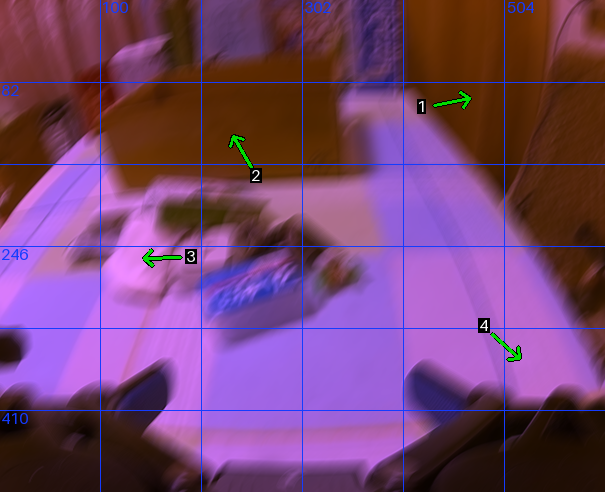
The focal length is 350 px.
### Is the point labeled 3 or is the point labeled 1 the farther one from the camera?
the point labeled 1

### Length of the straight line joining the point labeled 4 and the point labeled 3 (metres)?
0.35 m

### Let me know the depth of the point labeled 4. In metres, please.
0.23 m

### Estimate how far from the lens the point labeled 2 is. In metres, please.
0.43 m

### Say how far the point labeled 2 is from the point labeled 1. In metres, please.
0.72 m

